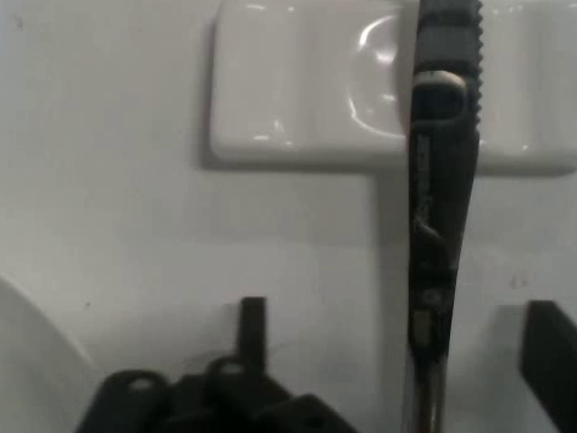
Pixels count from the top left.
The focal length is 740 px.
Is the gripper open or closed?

Open

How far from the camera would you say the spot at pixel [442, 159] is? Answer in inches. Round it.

Roughly 7 inches.

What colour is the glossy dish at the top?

White

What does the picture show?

A long, dark tool with a ridged edge lies across a glossy white dish on a white surface, with black gripper parts at the bottom and the edge of a round white object at the left.

